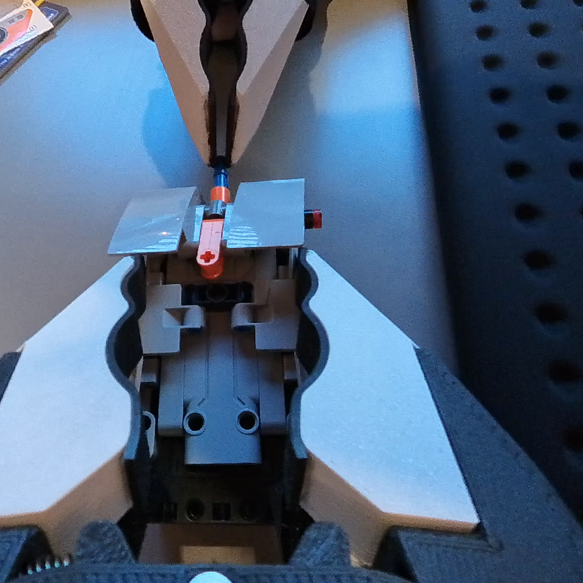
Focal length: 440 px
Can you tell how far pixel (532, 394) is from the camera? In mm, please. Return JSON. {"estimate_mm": 160}
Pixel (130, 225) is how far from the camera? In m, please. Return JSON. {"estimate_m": 0.143}
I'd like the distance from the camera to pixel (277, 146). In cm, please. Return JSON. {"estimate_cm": 23.1}
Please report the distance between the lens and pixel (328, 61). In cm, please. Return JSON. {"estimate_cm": 25.8}
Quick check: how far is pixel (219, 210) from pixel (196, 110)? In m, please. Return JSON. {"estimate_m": 0.040}
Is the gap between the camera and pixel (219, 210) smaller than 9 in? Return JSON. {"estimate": true}
